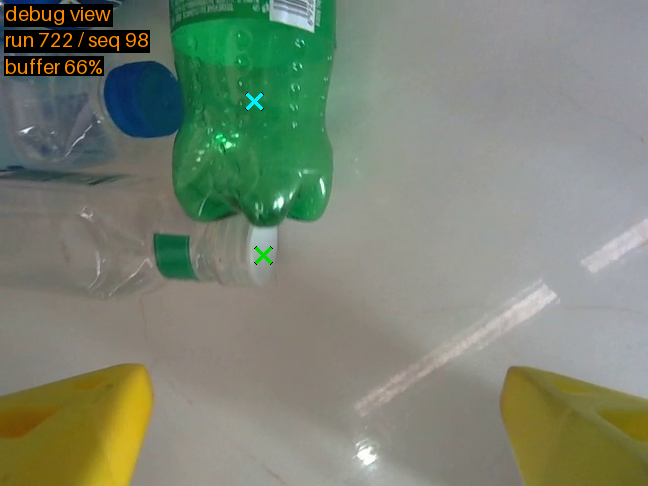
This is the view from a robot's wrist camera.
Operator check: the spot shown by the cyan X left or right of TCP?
Left.

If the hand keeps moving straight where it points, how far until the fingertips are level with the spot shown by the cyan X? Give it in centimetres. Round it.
Around 7 centimetres.

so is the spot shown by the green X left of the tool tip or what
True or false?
True.

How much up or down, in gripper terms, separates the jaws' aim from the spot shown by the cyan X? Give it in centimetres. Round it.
5 centimetres up.

